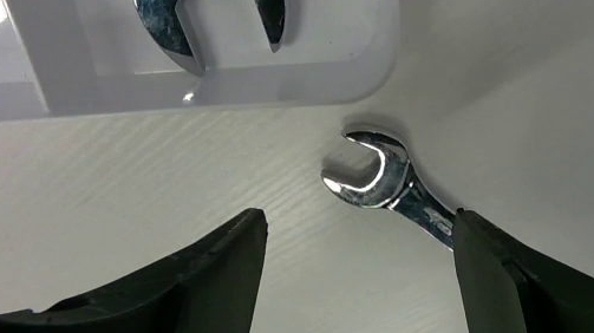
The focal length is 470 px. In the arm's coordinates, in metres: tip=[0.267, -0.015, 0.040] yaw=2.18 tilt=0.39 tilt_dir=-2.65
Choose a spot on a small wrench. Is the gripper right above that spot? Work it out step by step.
Small wrench: at (378, 180)
Where the gripper would land: (354, 164)
Gap right in the image ≈ 0.009 m
Gap up in the image ≈ -0.005 m
Image right, in the arm's axes = (cos(yaw), sin(yaw)) = (cos(2.18), sin(2.18)) = (-0.572, 0.820)
Image up, in the arm's axes = (-sin(yaw), cos(yaw)) = (-0.820, -0.572)
Move = gap right * image right + gap up * image up = 0.009 * (-0.572, 0.820) + (-0.005) * (-0.820, -0.572) = (-0.001, 0.010) m
Goal = tip + move = (0.267, -0.015) + (-0.001, 0.010) = (0.266, -0.005) m
Length of the move = sqrt((-0.001)^2 + 0.010^2) = 0.010 m
Lined up (within 0.02 m)? 0.010 < 0.02, so yes
